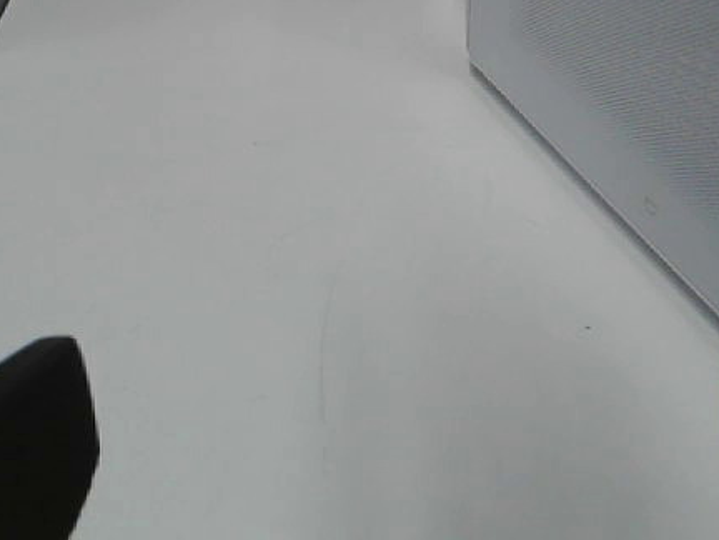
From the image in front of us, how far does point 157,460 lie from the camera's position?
0.397m

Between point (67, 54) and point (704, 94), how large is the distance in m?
0.432

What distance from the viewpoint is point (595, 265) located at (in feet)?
1.445

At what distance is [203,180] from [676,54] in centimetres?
28.1

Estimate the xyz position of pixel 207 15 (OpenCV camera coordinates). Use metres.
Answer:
(-0.111, -0.185, 0.597)

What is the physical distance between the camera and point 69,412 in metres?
0.118

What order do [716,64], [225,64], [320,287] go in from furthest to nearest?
[225,64] > [320,287] > [716,64]

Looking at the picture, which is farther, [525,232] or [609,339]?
[525,232]

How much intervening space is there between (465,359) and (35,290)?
0.769ft

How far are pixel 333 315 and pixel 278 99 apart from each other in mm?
175

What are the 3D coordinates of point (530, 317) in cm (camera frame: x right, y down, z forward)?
(8.9, 2.5, 42.5)

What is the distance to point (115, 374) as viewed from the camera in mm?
425

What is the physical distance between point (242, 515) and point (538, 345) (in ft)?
0.532

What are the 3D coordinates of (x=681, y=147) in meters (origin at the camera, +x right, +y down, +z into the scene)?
(0.149, -0.057, 0.371)

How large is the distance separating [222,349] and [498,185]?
7.20 inches

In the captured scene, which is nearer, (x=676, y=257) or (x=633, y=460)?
(x=633, y=460)

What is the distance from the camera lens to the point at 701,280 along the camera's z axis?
1.327 ft

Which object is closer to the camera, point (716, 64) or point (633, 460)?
point (716, 64)

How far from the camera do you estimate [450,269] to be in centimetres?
44.7

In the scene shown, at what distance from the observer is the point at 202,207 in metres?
0.487

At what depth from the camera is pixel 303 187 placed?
490 millimetres

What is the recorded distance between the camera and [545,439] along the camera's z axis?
0.386 meters

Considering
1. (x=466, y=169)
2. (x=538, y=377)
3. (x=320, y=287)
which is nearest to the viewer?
(x=538, y=377)
